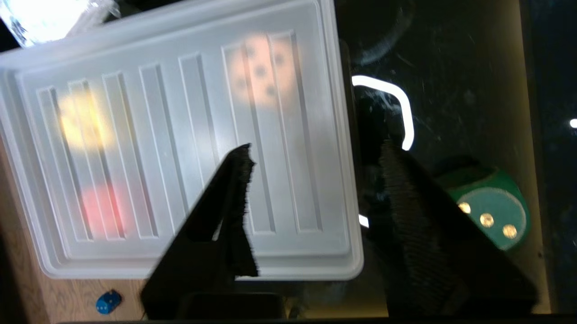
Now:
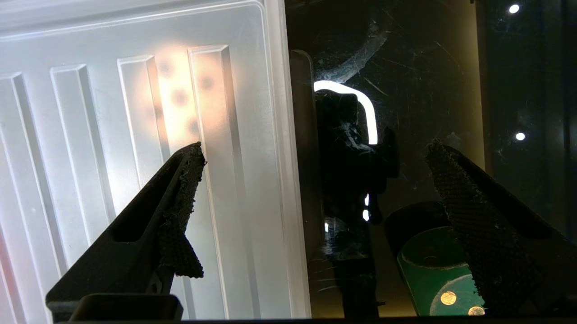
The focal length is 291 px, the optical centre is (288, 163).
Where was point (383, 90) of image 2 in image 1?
[410, 61]
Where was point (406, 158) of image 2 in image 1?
[430, 114]
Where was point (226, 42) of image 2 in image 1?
[293, 27]
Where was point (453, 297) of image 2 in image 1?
[468, 207]
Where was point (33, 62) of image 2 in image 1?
[164, 55]
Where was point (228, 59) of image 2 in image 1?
[296, 41]
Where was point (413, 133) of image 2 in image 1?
[435, 94]
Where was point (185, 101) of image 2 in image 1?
[266, 73]
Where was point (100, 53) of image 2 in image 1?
[208, 44]
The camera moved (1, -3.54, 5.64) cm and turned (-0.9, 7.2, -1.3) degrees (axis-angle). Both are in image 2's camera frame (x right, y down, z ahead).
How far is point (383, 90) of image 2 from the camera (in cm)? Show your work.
Same point in image 1: (410, 61)
Lens distortion: small
Corrected for the turn = (410, 61) rotated by (0.9, -7.2, 1.3) degrees = (372, 63)
Parallax in y = 63 - 90 = -27 px
Pixels from centre = 63 - 163 = -100 px
Depth = (focal length * move down - pixels from centre * move ahead) / parallax = (291 * (-3.54) - (-100) * 5.64) / (-27) = (-1030.14 - (-564)) / (-27) = -466.14 / (-27) = 17.3 cm
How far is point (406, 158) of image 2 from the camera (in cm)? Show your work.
Same point in image 1: (430, 114)
Lens distortion: small
Corrected for the turn = (430, 114) rotated by (0.9, -7.2, 1.3) degrees = (388, 115)
Parallax in y = 115 - 158 = -43 px
Pixels from centre = 115 - 163 = -48 px
Depth = (focal length * move down - pixels from centre * move ahead) / parallax = (291 * (-3.54) - (-48) * 5.64) / (-43) = (-1030.14 - (-270.72)) / (-43) = -759.42 / (-43) = 17.7 cm
